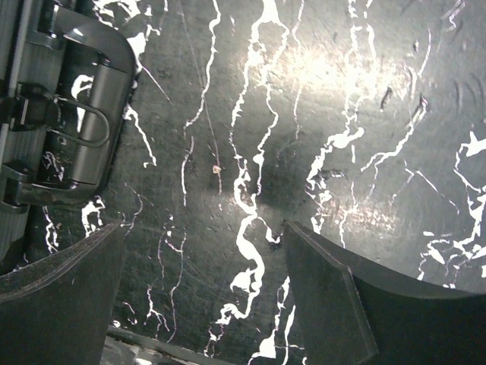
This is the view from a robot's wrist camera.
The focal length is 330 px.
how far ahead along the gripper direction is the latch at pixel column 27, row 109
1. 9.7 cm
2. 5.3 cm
1.

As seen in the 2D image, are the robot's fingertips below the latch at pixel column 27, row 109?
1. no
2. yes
2.

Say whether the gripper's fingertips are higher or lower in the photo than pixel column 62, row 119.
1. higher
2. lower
2.

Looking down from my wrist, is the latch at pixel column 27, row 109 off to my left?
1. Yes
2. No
1.

